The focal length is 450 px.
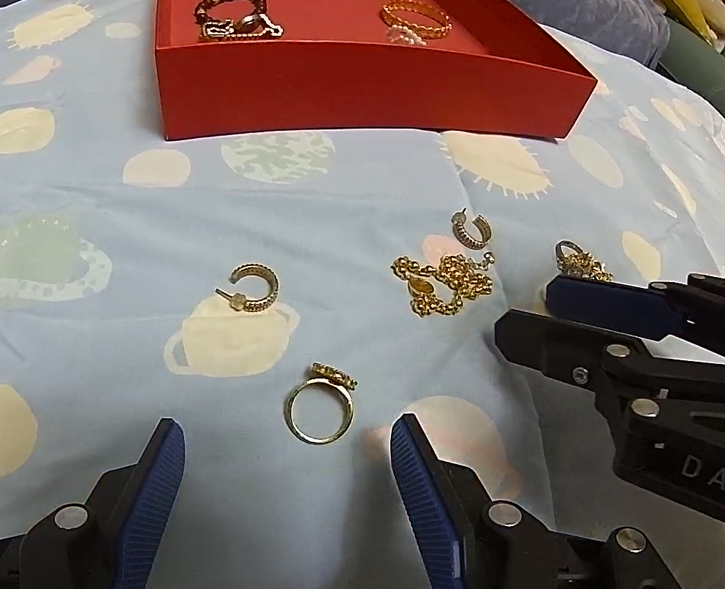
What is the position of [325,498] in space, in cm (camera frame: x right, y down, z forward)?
(-0.9, 5.9, 12.2)

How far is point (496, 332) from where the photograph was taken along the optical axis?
0.503ft

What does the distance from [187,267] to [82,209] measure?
2.17 inches

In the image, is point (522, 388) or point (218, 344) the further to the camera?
point (522, 388)

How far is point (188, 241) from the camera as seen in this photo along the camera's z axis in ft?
0.516

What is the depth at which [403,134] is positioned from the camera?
0.734 feet

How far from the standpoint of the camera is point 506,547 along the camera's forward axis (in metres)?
0.069

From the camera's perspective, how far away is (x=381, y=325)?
0.158 metres

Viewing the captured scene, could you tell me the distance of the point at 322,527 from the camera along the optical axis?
0.382ft

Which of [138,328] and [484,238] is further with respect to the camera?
[484,238]

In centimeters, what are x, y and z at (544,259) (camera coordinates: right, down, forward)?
(8.5, -1.7, 20.0)

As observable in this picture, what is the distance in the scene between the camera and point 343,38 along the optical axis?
0.901ft

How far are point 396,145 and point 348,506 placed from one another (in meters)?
0.166

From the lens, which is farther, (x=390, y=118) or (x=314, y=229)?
(x=390, y=118)

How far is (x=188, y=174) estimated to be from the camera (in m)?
0.176

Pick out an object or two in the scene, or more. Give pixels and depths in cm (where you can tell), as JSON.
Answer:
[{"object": "gold bangle", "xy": [415, 15]}, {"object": "gold bead chain", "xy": [445, 280]}, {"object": "red box", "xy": [360, 94], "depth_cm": 19.9}, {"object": "gold ring", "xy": [321, 413]}, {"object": "dark bead bracelet", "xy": [229, 15]}]

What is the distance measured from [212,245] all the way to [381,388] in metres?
0.079

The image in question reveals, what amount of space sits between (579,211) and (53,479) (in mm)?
267
